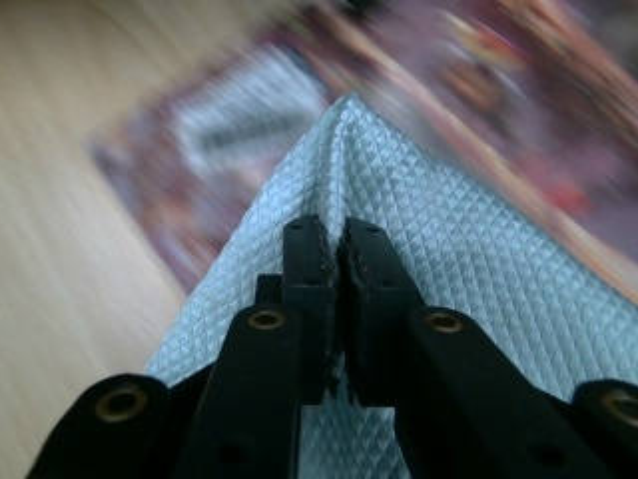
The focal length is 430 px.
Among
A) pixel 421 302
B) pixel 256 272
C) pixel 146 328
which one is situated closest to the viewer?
pixel 421 302

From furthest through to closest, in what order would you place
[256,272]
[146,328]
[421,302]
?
[146,328]
[256,272]
[421,302]

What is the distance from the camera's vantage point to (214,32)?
133 mm

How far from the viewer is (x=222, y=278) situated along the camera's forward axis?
96mm

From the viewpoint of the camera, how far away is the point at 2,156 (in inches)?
4.85

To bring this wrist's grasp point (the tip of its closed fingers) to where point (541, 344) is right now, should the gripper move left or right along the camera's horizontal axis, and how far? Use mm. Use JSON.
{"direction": "right", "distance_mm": 45}

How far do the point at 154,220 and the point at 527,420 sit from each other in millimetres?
104

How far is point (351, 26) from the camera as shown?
0.134 metres

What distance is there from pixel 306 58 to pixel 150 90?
48mm

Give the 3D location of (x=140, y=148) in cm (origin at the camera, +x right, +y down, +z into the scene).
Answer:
(-5.3, -2.7, 12.5)

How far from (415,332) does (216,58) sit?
10.6cm

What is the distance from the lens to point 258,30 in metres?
0.133

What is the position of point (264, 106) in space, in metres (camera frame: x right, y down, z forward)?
(-0.016, -0.040, 0.129)

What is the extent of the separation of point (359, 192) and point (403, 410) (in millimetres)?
49

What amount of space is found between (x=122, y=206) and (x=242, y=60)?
5.7cm

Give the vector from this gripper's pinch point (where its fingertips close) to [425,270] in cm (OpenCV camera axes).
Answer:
(2.2, 0.1, -1.3)

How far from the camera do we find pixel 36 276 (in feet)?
0.386

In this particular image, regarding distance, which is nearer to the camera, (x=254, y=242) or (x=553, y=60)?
(x=254, y=242)

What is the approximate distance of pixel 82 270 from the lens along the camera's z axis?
4.67 inches

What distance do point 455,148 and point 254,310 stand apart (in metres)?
0.086

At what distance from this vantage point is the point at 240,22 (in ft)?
0.438

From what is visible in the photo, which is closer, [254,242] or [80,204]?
[254,242]

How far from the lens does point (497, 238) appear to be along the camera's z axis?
3.97 inches

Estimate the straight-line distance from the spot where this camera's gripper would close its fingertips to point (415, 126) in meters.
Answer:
0.050

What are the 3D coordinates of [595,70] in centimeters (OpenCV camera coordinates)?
(8.3, -5.1, 13.5)

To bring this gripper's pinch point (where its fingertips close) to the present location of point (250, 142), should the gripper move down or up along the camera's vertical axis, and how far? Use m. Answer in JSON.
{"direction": "up", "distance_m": 0.035}

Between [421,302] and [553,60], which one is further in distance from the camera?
[553,60]
